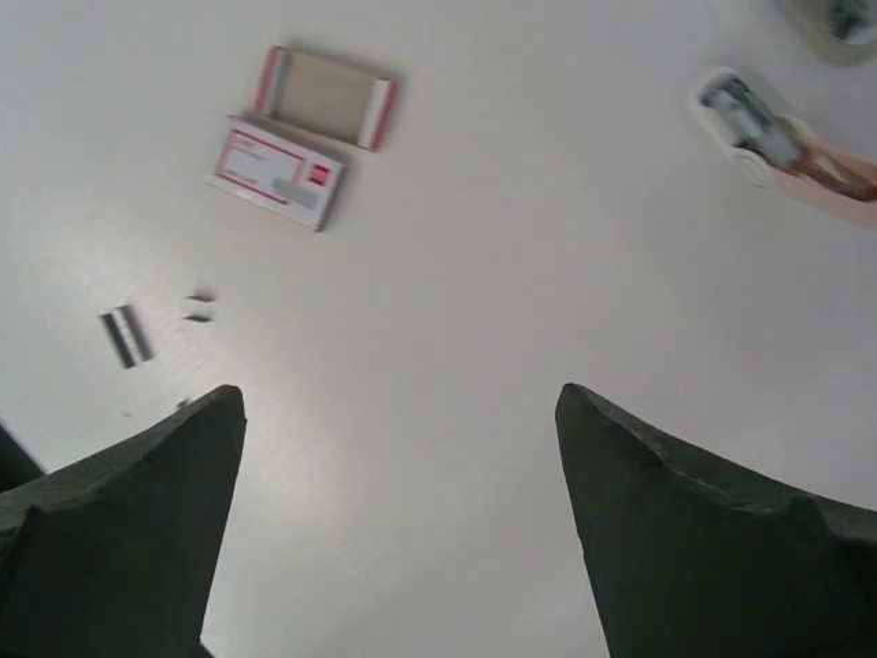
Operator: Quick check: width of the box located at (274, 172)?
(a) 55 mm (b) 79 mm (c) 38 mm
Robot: (c)
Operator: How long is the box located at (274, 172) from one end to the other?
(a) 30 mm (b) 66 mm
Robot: (b)
